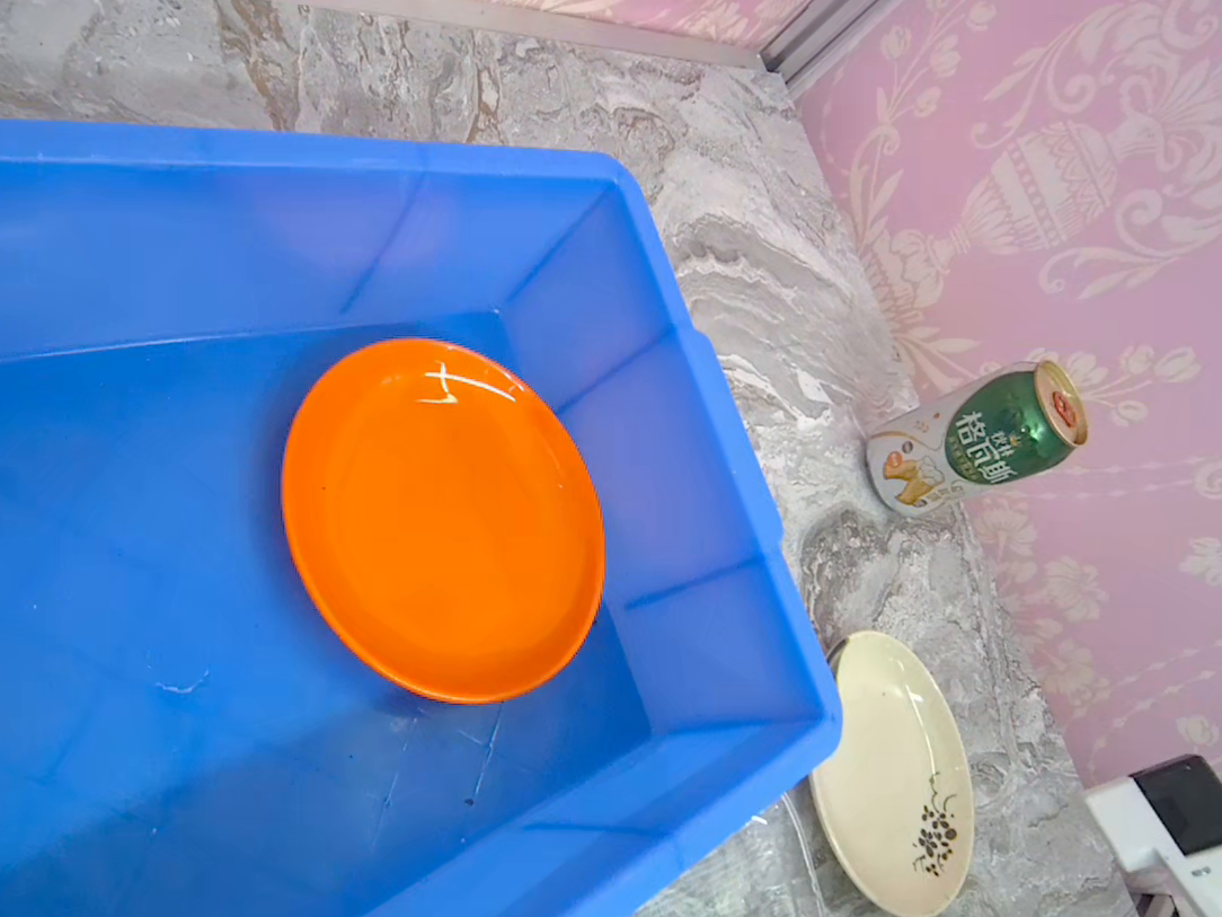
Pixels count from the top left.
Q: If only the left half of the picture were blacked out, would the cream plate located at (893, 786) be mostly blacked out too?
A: No.
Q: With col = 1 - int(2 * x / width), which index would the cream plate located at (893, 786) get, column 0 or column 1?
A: Column 0.
